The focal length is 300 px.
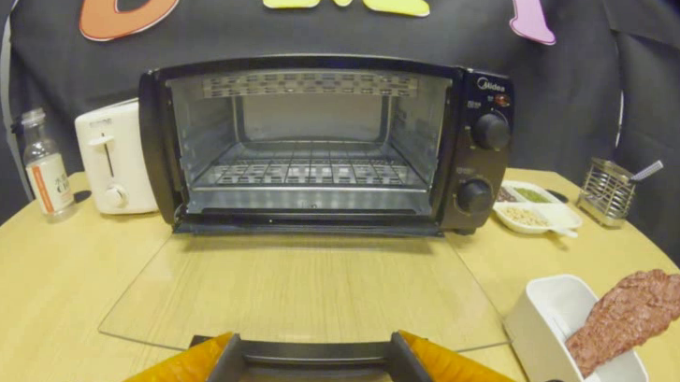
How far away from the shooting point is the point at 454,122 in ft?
0.83

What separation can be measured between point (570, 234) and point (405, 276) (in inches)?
9.71

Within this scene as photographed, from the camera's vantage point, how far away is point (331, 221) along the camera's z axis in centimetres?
29.3

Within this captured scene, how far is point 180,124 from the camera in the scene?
250 mm

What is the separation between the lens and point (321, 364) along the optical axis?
132 millimetres

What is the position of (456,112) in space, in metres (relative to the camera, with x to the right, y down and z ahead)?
(0.105, -0.082, 0.247)

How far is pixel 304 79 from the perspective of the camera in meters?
0.30

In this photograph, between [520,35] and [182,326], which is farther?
[520,35]

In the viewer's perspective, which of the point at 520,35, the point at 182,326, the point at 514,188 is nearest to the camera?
the point at 182,326

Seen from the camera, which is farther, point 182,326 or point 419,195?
point 419,195

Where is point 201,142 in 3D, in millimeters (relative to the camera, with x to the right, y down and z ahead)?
(-151, -65, 306)

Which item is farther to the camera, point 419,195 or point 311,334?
point 419,195

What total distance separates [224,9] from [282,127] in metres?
0.35

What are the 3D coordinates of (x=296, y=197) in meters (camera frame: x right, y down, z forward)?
(-0.045, 0.008, 0.313)

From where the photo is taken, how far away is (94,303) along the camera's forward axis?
0.18 meters

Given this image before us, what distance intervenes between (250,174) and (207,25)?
0.43 meters

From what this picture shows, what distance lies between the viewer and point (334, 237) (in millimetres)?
309

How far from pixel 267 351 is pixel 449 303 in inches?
6.24

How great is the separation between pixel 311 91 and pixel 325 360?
0.29 meters

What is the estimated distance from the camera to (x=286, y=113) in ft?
1.48

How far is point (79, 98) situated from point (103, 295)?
59.0cm

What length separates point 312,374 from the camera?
13.2cm

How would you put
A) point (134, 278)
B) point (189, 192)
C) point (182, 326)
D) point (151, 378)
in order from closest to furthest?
point (151, 378) → point (182, 326) → point (134, 278) → point (189, 192)
